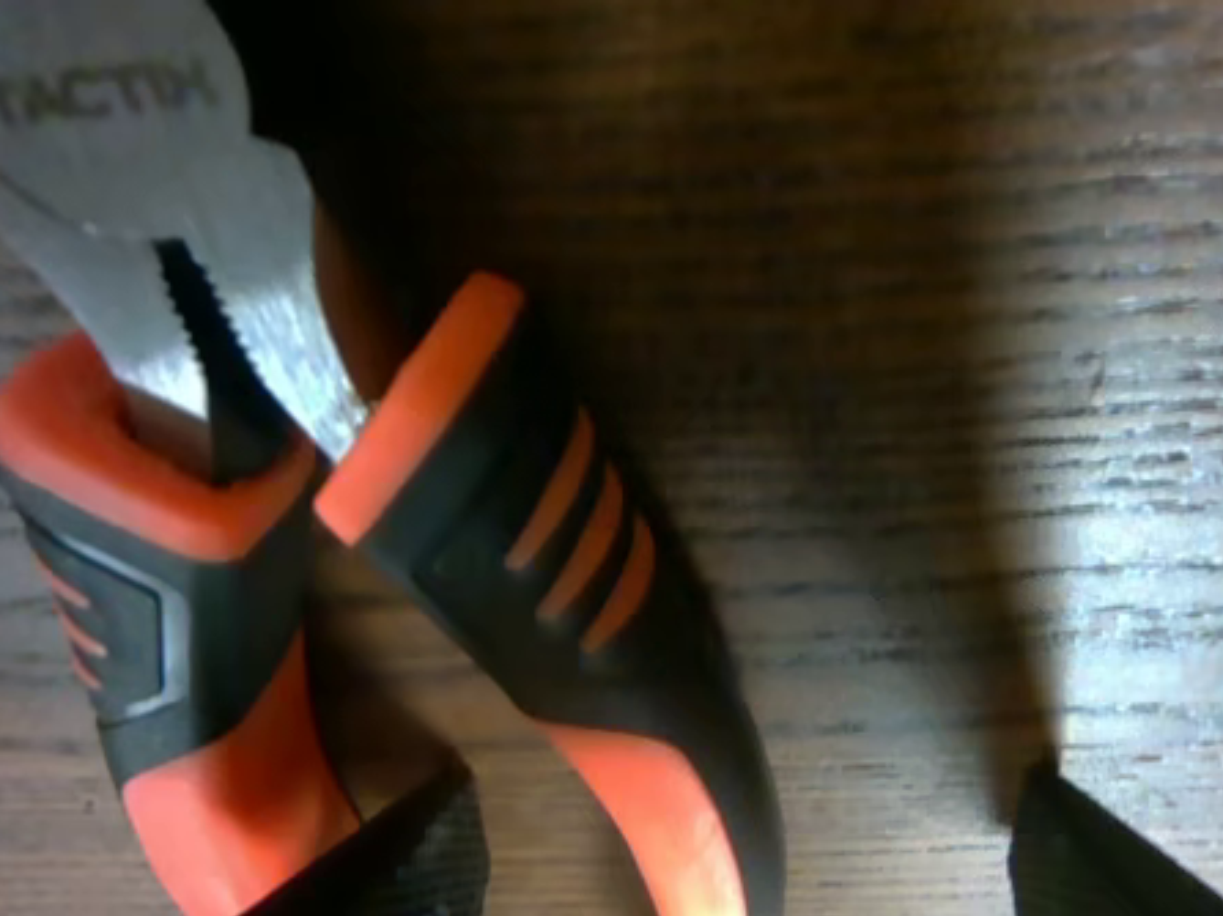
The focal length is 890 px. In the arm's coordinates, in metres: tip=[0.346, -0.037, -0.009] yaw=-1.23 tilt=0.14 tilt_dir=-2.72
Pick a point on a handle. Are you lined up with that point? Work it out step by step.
Handle: at (171, 552)
Where the gripper would land: (744, 816)
Gap right in the image ≈ -0.038 m
Gap up in the image ≈ 0.044 m
Image right, in the arm's axes = (cos(yaw), sin(yaw)) = (cos(-1.23), sin(-1.23)) = (0.334, -0.942)
Image up, in the arm's axes = (-sin(yaw), cos(yaw)) = (0.942, 0.334)
Move = gap right × image right + gap up × image up = -0.038 × (0.334, -0.942) + 0.044 × (0.942, 0.334) = (0.029, 0.050) m
Target = tip + move = (0.346, -0.037) + (0.029, 0.050) = (0.375, 0.013) m
Length of the move = √(0.029² + 0.050²) = 0.058 m
Lined up (within 0.02 m)? 0.058 ≥ 0.02, so no
